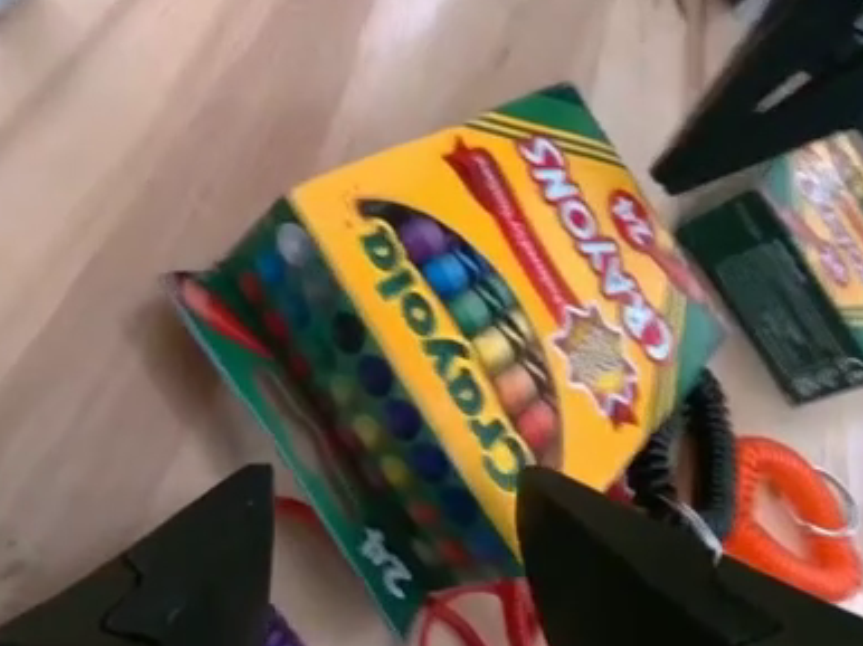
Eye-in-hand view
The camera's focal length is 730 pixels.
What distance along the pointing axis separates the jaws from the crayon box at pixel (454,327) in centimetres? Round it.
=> 2 centimeters
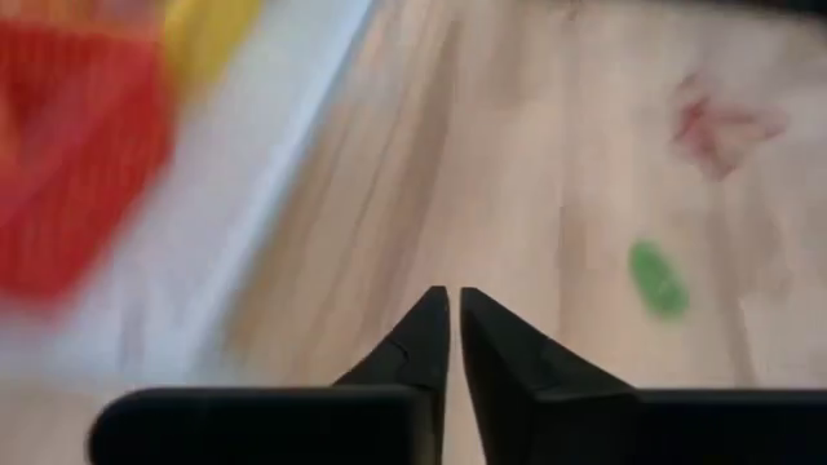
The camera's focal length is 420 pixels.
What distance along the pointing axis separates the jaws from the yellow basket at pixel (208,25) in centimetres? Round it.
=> 11 centimeters
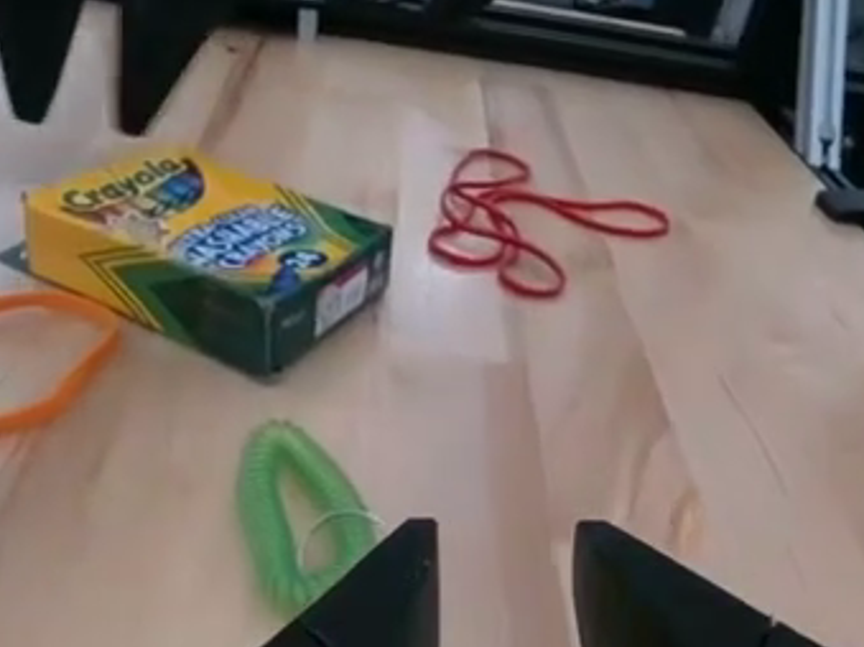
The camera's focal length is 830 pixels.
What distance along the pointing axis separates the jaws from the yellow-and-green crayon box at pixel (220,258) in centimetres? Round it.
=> 16 centimeters
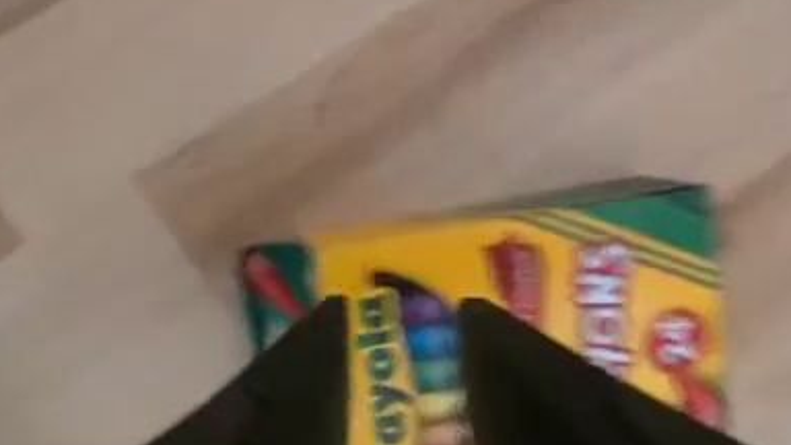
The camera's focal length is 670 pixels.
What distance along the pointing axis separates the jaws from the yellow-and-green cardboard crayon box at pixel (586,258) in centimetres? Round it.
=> 5 centimeters
